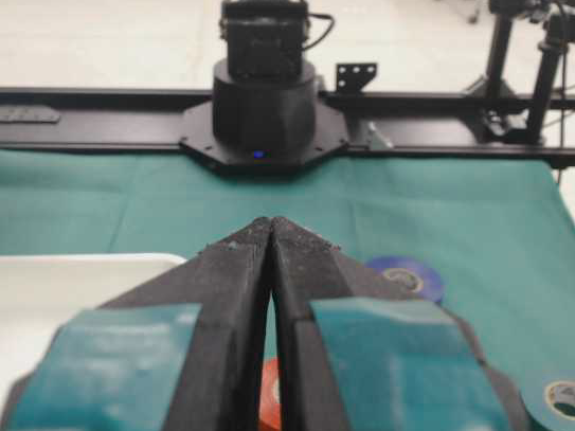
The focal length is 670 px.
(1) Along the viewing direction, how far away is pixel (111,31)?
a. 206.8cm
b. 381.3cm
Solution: b
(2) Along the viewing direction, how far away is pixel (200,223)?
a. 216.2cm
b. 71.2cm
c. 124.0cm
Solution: b
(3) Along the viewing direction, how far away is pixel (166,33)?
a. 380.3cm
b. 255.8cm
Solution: a
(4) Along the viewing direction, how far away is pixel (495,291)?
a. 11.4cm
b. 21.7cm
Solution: a
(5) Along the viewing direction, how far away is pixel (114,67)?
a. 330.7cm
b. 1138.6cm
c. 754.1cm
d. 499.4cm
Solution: a
